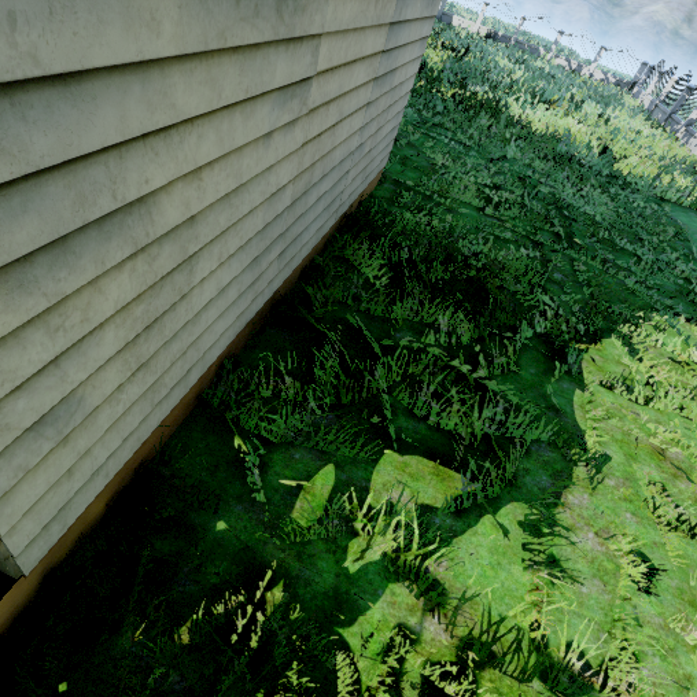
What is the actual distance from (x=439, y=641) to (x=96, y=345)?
112 inches

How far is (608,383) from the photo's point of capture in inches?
224

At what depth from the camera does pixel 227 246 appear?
2.95 m

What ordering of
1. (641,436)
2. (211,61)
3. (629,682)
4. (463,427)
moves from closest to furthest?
(211,61)
(629,682)
(463,427)
(641,436)

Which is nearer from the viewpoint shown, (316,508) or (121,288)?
(121,288)

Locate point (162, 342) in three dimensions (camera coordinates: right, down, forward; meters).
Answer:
(-1.12, -0.03, 2.61)

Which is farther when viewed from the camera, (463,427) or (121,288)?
(463,427)

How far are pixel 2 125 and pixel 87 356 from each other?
1037 mm

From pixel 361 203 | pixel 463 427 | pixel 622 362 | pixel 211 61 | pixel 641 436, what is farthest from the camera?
pixel 361 203

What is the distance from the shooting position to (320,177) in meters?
4.41

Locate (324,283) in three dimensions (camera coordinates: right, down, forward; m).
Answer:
(-0.32, -0.82, 5.61)

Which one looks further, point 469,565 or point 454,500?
point 454,500

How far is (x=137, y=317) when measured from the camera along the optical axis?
2.25 m

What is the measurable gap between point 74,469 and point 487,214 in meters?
8.54

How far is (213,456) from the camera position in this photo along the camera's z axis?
3.44 m

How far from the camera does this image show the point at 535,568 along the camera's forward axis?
11.3 feet

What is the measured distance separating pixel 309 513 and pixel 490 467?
5.52 ft

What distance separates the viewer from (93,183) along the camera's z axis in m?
1.60

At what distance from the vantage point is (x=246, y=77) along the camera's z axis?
2314 millimetres

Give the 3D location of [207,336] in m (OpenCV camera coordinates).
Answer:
(-1.07, -0.08, 3.30)

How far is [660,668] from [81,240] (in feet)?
15.1

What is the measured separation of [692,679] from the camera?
3252mm

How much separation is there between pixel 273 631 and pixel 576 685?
2046mm
